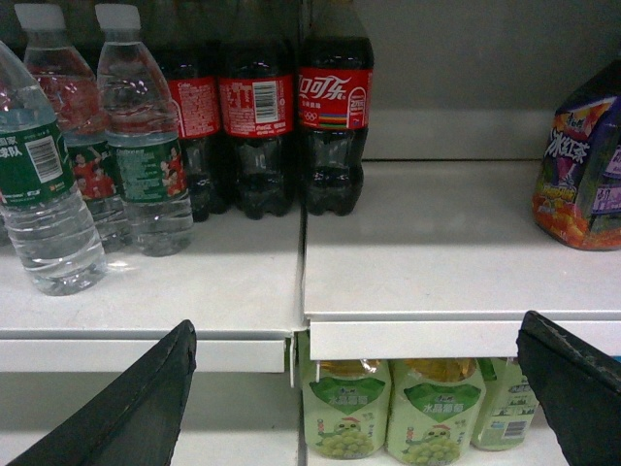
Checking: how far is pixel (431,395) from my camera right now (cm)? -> 38.6 cm
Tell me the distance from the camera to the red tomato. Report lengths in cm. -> red tomato not visible
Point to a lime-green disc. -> not visible
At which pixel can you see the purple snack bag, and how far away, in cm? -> (582,165), 35.5 cm
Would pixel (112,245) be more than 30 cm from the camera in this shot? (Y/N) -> Y
